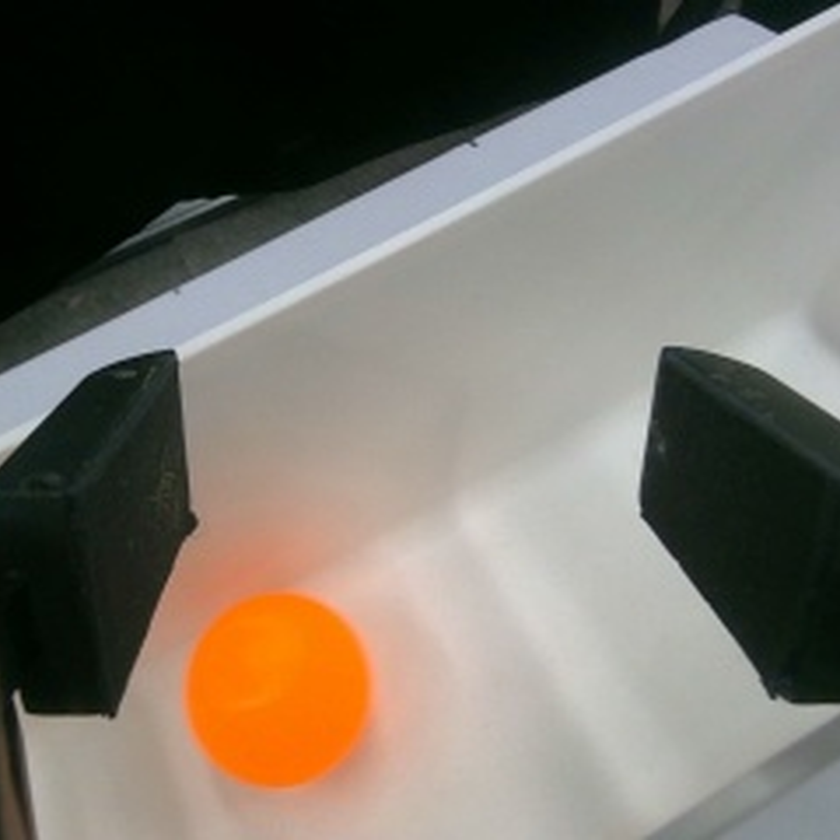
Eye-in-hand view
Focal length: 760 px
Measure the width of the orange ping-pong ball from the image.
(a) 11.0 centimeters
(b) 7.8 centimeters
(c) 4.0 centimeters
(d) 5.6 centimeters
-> (c) 4.0 centimeters
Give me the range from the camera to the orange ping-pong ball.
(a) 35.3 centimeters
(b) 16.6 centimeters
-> (b) 16.6 centimeters
